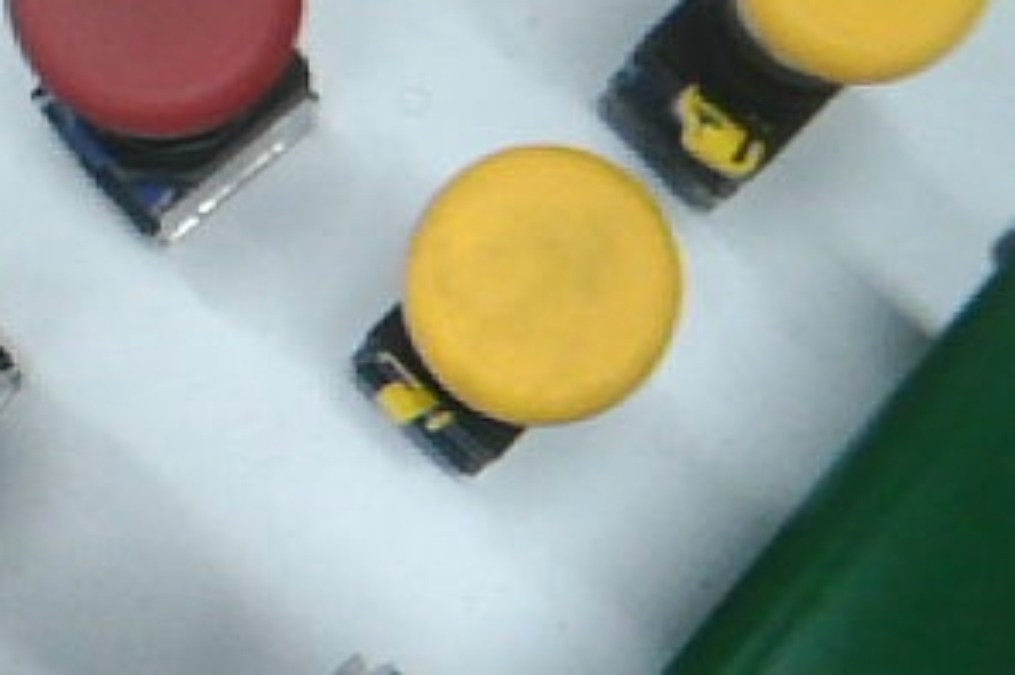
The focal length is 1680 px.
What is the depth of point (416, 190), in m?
0.297
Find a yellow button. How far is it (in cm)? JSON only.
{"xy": [546, 258], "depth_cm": 22.6}
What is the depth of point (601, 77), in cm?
30.2
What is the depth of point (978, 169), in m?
0.311
